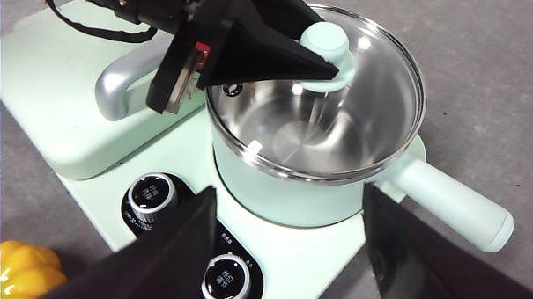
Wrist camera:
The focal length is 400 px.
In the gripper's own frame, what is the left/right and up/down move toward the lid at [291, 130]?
It's 0.001 metres right and 0.078 metres down in the gripper's frame.
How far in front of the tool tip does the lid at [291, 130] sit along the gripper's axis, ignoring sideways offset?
That'd be 0.214 metres.
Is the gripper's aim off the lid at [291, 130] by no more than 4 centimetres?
No.
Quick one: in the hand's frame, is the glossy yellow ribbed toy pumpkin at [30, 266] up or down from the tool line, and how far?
It's 0.142 metres down in the gripper's frame.
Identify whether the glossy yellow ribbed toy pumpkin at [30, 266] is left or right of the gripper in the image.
Left.
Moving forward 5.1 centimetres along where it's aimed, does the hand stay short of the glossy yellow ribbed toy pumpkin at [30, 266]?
Yes.
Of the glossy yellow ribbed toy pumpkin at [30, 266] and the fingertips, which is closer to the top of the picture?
The fingertips are closer to the top edge than the glossy yellow ribbed toy pumpkin at [30, 266].
